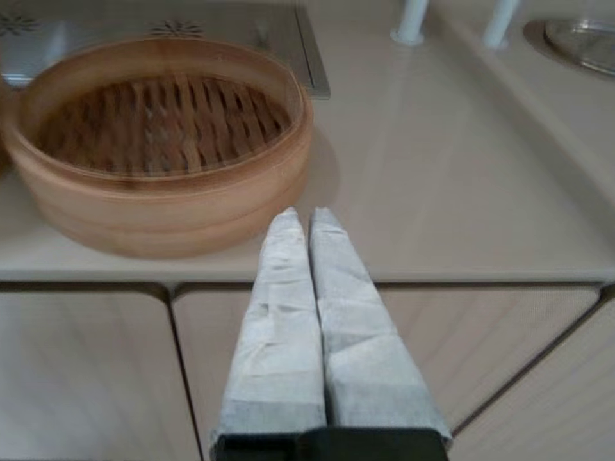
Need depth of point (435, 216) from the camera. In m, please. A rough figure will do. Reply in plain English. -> It's roughly 0.40 metres from the lens.
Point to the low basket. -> (159, 148)
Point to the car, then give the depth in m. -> No car in view, so I can't say.
